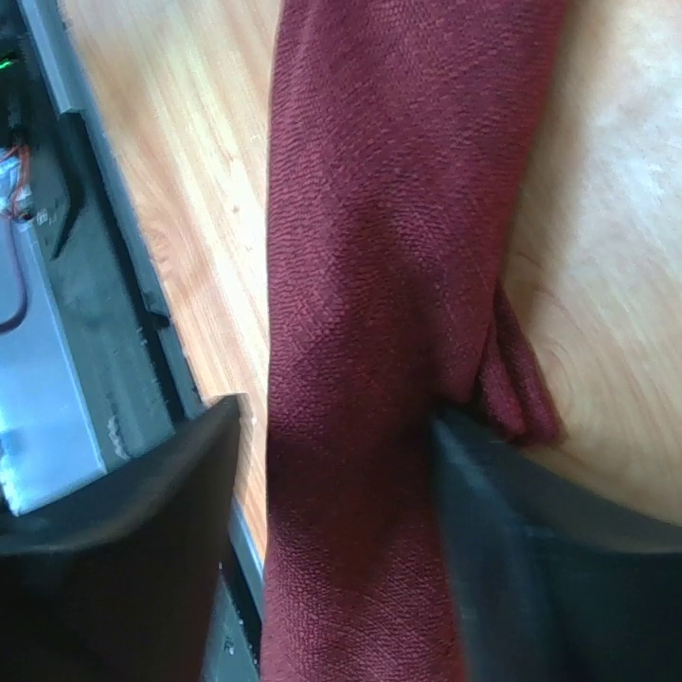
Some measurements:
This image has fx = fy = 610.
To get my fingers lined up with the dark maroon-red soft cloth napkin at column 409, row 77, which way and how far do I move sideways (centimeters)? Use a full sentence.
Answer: To line the gripper up with the dark maroon-red soft cloth napkin at column 409, row 77, it needs to move 1.3 centimeters right.
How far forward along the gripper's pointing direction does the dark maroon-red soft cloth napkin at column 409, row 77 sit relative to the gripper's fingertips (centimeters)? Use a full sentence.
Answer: Moving straight along its axis, the tool tip reaches the level of the dark maroon-red soft cloth napkin at column 409, row 77 after 3.4 centimeters.
